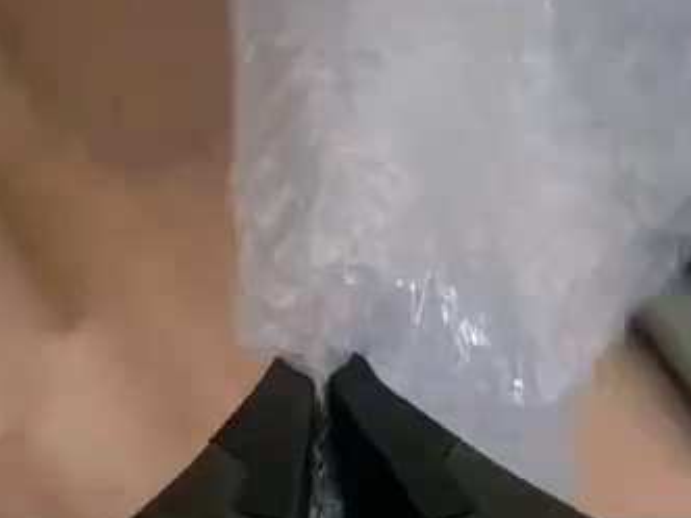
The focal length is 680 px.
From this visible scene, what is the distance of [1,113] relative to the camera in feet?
1.381

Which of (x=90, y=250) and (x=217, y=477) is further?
(x=90, y=250)

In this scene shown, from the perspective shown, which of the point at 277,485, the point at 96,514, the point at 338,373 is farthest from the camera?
the point at 96,514

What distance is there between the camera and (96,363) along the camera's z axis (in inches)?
15.47

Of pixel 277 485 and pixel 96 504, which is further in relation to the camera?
pixel 96 504

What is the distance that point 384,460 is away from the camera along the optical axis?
0.070 meters

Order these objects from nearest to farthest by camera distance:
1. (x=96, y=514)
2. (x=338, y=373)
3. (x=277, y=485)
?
(x=277, y=485) → (x=338, y=373) → (x=96, y=514)

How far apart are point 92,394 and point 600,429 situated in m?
0.352

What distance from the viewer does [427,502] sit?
0.205 feet

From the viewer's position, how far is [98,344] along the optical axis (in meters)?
0.397

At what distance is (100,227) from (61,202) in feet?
0.099

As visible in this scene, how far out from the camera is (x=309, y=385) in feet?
0.301

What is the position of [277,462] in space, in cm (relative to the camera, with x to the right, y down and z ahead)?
(-0.7, 2.1, 6.8)

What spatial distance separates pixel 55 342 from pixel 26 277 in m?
0.045

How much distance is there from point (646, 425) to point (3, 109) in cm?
50.3

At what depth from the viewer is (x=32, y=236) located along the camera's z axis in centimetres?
40.3

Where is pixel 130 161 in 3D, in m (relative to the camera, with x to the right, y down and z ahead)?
(-0.146, -0.066, 0.442)

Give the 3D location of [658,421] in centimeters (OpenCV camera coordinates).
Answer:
(22.6, 11.9, 52.1)

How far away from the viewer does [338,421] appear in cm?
8.8

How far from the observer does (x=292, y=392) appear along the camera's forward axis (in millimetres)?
88

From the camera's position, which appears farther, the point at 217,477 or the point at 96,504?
the point at 96,504

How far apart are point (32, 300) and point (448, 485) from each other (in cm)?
38.2
